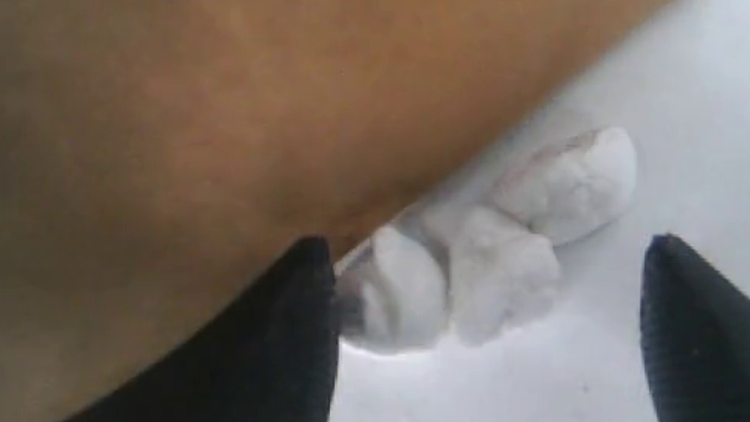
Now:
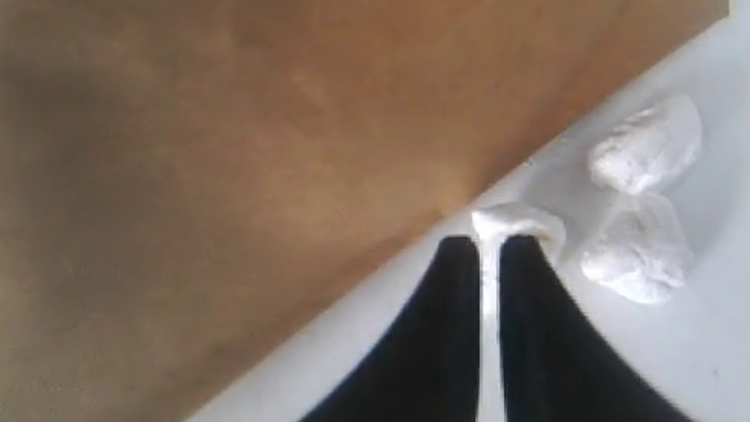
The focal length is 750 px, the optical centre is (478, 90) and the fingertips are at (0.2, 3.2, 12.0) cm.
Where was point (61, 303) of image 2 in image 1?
out of view
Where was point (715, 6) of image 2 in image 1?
out of view
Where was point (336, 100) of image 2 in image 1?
[261, 33]
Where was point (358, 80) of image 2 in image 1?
[289, 5]
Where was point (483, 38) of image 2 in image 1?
out of view
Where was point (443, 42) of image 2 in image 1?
out of view
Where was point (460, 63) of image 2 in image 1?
out of view
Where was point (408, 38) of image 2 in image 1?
out of view
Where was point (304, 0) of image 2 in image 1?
out of view
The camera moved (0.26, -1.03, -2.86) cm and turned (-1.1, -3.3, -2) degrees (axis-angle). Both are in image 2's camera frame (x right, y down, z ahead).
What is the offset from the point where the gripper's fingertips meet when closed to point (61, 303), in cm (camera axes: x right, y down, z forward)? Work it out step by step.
Match in image 1: out of view, so can't triangulate
Estimated depth: about 10.4 cm
Right of the camera = (x - centre x) * depth / focal length = (61 - 478) * 10.4 / 750 = -5.8 cm
Down from the camera = (y - centre y) * depth / focal length = (303 - 90) * 10.4 / 750 = 3.0 cm
From the fingertips = (right, down, depth) - fingertips = (-5.8, 3.0, 10.4) - (0.2, 3.2, 12.0) = (-6.0, -0.2, -1.6) cm
Would closing now pinch that exact spot? no
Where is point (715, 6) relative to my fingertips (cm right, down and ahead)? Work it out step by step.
Match in image 1: out of view, so can't triangulate
Estimated depth: about 18.1 cm
Right of the camera = (x - centre x) * depth / focal length = (715 - 478) * 18.1 / 750 = 5.7 cm
Down from the camera = (y - centre y) * depth / focal length = (6 - 90) * 18.1 / 750 = -2.0 cm
From the fingertips = (right, down, depth) - fingertips = (5.7, -2.0, 18.1) - (0.2, 3.2, 12.0) = (5.5, -5.2, 6.1) cm
Would closing now pinch that exact spot? no
